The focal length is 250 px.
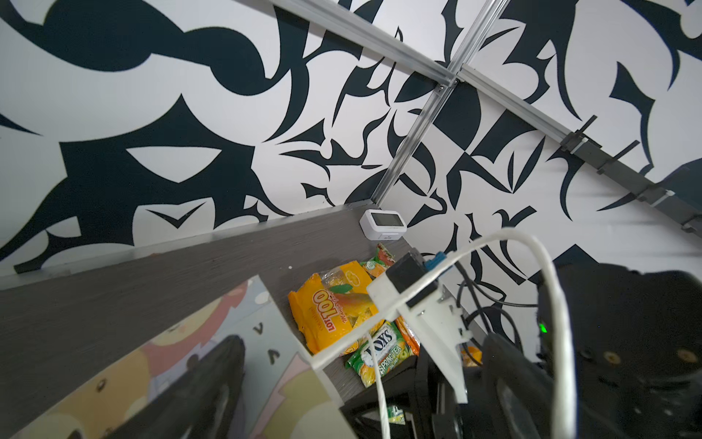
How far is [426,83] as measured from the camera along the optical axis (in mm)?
654

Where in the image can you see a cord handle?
(561,322)

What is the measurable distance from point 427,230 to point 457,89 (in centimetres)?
39.6

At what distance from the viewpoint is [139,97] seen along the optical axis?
0.992ft

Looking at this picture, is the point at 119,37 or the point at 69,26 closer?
the point at 69,26

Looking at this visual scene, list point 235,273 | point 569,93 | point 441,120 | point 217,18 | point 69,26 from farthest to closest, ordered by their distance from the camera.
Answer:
point 441,120 → point 569,93 → point 235,273 → point 217,18 → point 69,26

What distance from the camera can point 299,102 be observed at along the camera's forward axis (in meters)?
0.45

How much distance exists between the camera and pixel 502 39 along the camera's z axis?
1.967ft

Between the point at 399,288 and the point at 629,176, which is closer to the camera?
the point at 399,288

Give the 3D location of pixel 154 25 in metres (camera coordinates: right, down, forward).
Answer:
(-0.227, -0.190, 0.270)

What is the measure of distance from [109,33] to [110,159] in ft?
0.48

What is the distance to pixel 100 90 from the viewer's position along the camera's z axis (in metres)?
0.28

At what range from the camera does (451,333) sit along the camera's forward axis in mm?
174

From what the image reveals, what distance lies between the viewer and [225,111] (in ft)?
1.24

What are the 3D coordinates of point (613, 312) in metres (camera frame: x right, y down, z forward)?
(0.113, 0.043, 0.110)

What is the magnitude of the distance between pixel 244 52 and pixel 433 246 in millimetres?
682

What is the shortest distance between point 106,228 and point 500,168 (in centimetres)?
81.0

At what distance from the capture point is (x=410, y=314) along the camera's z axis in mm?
172
